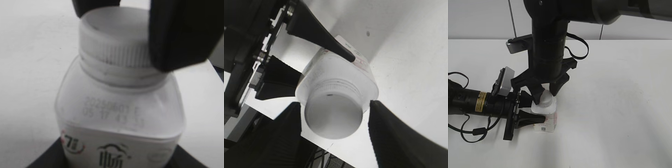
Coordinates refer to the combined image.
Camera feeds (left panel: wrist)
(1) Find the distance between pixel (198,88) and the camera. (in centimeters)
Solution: Depth: 23.1 cm.
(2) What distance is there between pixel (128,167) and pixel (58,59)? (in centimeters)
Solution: Approximately 19.5 cm.
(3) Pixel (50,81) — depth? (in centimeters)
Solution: 21.9 cm or so.
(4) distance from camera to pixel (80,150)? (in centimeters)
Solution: 8.0 cm from the camera.
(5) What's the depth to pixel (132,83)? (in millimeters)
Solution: Pixel (132,83) sits about 75 mm away.
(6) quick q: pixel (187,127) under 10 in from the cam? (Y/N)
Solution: Y
